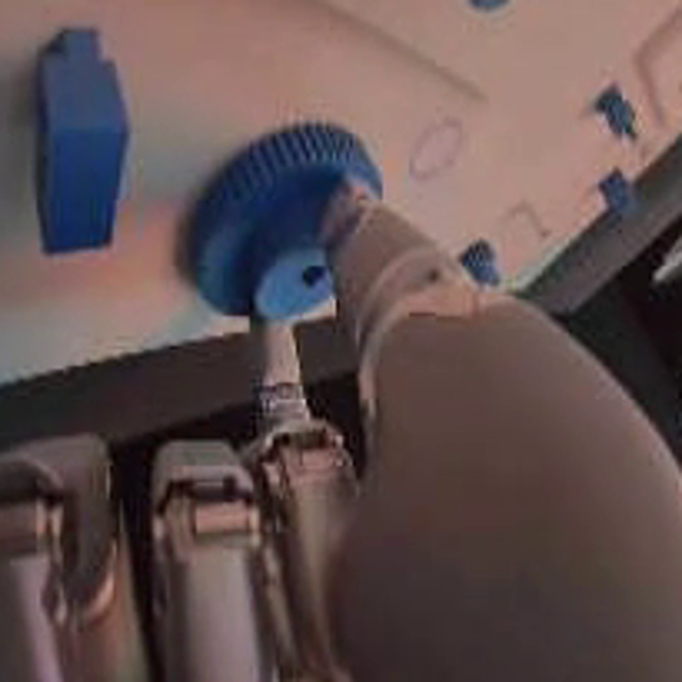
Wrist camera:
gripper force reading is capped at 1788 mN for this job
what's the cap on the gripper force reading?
1788 mN
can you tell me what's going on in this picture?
a metallic robot hand is gripping a blue part on a pale board that has other blue pieces on it.
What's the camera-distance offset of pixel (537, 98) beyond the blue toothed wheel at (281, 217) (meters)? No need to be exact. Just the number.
0.03
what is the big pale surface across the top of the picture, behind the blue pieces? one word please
board
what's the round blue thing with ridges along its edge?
a blue toothed wheel
